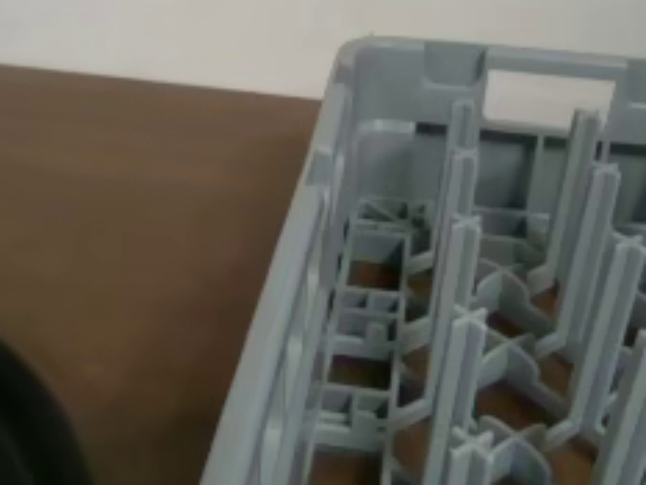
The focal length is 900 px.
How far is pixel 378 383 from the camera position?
1.216ft

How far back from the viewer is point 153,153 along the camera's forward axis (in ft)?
1.80

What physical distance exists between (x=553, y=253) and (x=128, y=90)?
0.34 metres

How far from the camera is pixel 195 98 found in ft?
2.04

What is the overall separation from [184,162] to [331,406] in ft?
0.79

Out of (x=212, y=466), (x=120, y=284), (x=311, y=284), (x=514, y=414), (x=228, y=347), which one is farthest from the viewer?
(x=120, y=284)

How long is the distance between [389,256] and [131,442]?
16.4cm

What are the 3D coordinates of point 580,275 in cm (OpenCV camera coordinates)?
(10.6, 1.3, 38.5)

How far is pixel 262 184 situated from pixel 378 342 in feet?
0.56

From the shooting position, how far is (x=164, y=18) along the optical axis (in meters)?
0.62

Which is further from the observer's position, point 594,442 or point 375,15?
point 375,15

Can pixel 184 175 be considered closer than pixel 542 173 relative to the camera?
No

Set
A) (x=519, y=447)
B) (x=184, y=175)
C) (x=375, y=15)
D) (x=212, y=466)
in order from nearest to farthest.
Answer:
(x=212, y=466) < (x=519, y=447) < (x=184, y=175) < (x=375, y=15)

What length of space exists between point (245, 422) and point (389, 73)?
0.864ft

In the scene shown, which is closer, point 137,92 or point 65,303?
point 65,303

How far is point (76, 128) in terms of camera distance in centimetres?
57.4

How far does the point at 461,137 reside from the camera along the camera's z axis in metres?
0.43

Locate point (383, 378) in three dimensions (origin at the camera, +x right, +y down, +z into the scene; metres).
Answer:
(0.024, 0.055, 0.374)

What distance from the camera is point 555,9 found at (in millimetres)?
579

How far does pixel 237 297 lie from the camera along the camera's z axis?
0.43 metres

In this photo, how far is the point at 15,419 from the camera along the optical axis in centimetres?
32.8

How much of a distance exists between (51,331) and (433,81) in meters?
0.21

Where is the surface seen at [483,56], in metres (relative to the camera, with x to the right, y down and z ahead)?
(0.077, -0.090, 0.441)
